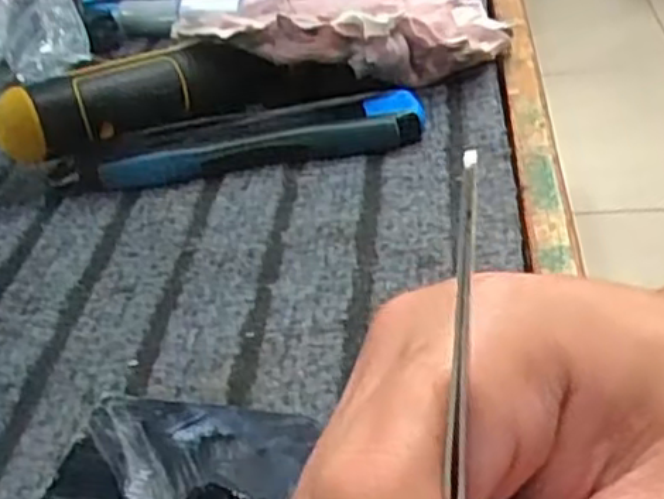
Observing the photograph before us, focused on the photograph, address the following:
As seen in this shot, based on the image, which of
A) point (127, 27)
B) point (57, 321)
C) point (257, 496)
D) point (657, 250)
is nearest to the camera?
point (257, 496)

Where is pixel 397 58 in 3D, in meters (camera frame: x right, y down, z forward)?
(0.030, -0.087, 0.414)

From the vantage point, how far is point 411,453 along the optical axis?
139mm

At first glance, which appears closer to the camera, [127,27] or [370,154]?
[370,154]

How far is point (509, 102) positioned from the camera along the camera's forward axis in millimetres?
433

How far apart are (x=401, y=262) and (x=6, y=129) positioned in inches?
7.37

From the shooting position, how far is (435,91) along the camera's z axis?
1.458ft

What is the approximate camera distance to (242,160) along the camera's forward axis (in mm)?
397

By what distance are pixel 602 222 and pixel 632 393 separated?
1.646 metres

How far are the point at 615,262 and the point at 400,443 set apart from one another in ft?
5.382

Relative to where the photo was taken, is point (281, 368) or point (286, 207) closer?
point (281, 368)

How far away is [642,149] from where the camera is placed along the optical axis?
190.0 centimetres

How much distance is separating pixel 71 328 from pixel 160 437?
0.234 ft

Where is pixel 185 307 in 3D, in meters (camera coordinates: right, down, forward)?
(-0.053, 0.021, 0.325)

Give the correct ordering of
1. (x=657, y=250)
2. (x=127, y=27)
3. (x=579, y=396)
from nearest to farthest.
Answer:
(x=579, y=396), (x=127, y=27), (x=657, y=250)

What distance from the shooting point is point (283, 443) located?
0.866ft

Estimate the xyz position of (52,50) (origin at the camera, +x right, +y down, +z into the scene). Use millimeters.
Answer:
(-159, -113, 510)

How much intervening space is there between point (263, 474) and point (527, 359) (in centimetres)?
12.0

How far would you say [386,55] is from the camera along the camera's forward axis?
0.408 meters

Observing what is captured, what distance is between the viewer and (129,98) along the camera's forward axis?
16.22 inches

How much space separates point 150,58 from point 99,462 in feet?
0.719

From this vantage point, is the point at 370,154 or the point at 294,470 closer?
the point at 294,470

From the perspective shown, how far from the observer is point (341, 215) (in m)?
0.362
